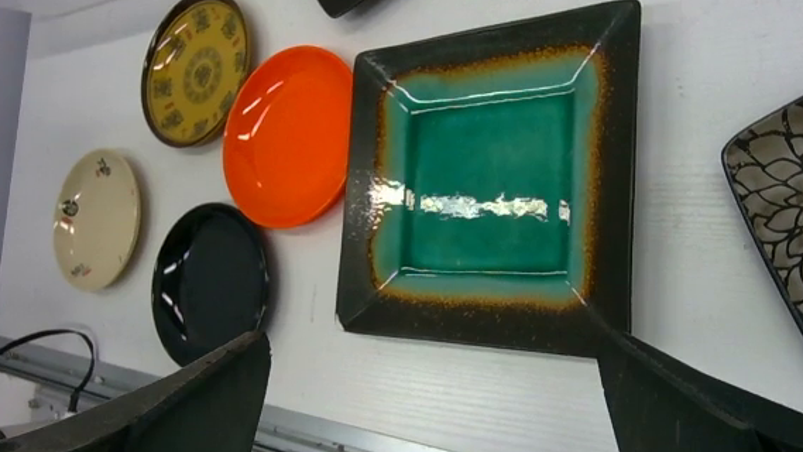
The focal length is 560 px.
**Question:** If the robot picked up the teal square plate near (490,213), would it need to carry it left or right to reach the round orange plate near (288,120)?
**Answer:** left

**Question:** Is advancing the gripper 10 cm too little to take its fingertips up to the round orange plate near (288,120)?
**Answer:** yes

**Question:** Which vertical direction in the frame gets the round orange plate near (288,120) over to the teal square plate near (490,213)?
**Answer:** down

